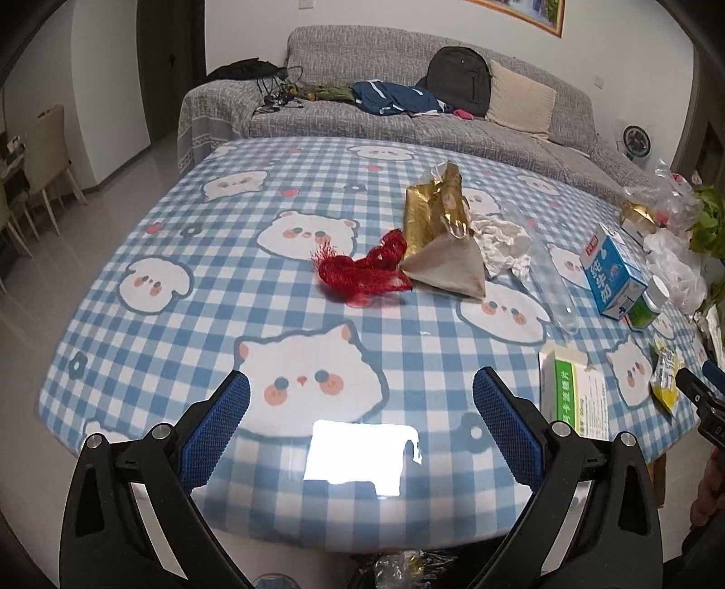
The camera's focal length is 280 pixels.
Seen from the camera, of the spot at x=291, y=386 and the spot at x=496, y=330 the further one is the spot at x=496, y=330.
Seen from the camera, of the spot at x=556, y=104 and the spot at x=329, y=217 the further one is the spot at x=556, y=104.
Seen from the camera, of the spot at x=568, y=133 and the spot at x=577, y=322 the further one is the spot at x=568, y=133.
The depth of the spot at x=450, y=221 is twenty centimetres.
